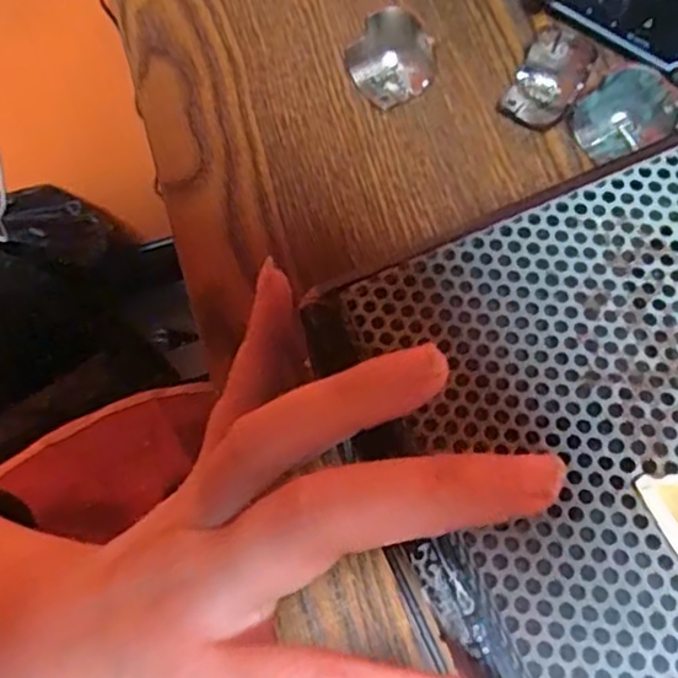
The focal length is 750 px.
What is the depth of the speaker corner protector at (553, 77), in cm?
28.8
